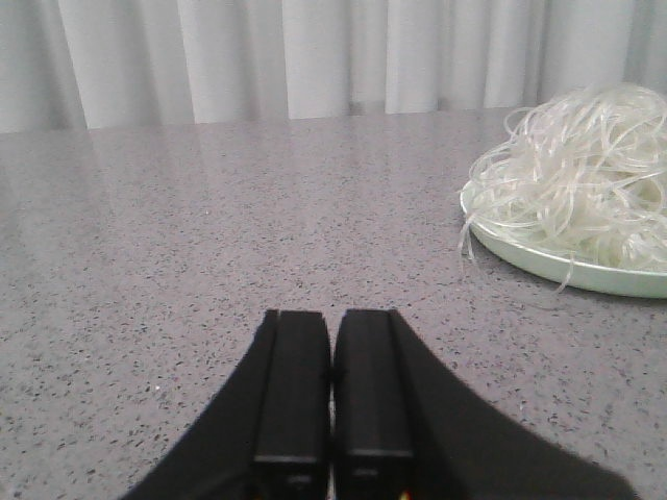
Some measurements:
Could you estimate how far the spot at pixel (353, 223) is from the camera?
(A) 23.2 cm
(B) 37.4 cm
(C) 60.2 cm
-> B
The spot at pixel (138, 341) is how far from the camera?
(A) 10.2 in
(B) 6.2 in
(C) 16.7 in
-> A
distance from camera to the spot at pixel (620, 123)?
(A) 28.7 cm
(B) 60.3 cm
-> A
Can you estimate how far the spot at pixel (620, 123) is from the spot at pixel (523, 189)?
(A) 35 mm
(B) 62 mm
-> B
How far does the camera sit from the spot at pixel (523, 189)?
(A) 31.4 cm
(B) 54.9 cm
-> A
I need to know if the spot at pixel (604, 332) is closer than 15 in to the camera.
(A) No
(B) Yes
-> B
